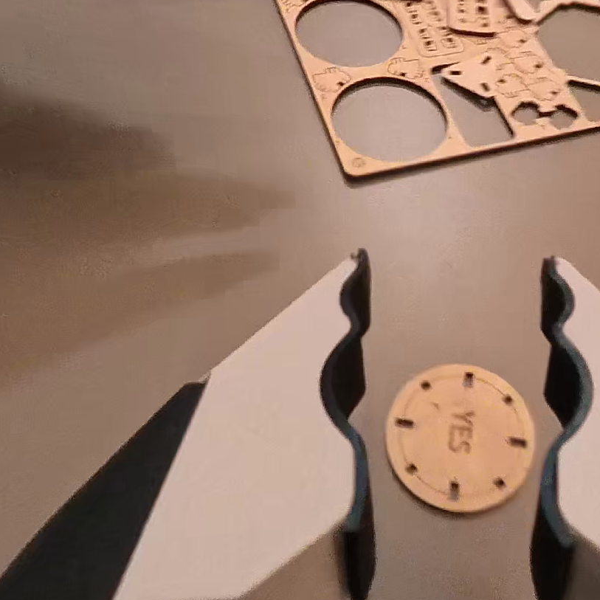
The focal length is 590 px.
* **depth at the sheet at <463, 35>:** 30 centimetres
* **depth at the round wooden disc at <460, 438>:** 20 centimetres
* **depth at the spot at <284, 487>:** 8 centimetres
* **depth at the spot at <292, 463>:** 8 centimetres
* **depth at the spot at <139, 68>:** 30 centimetres
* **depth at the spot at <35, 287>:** 25 centimetres
